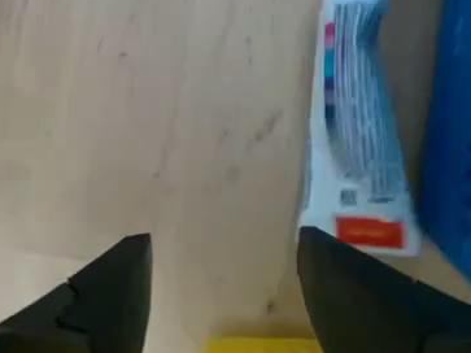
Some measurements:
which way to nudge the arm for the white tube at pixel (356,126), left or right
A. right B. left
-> A.
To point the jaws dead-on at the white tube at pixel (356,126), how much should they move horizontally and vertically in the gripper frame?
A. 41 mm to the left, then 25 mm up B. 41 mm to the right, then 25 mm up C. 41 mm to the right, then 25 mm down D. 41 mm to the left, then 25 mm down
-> B.
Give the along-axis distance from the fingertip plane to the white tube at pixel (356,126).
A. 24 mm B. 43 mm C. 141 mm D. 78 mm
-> A.
